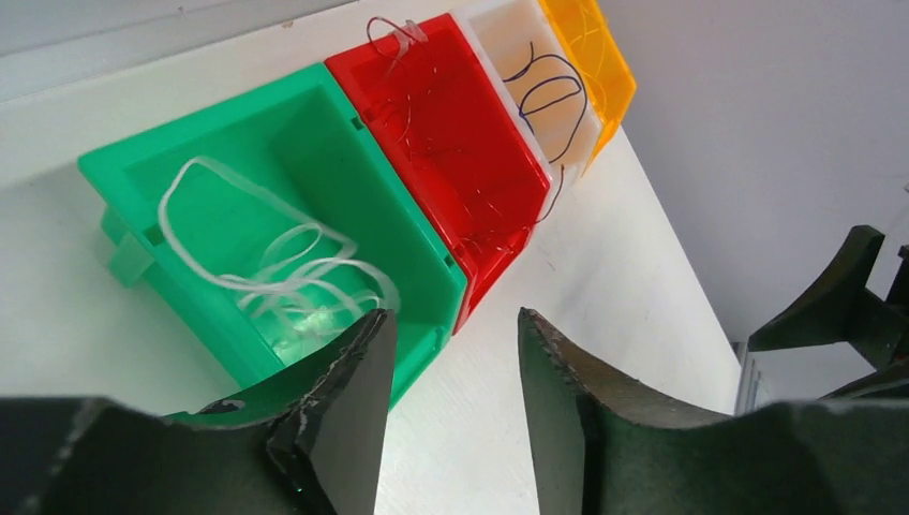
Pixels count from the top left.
**Question:** Along the gripper's pointing direction, how far is the fingertip plane from the green bin at (285, 133)?
**Answer:** 5.8in in the pointing direction.

**Question:** What is the current distance between the fingertips and the red bin at (421, 93)?
**Answer:** Roughly 9.9in.

**Question:** How far must the end effector move forward until its tips are level with the yellow bin at (610, 83)?
**Answer:** About 15.3in.

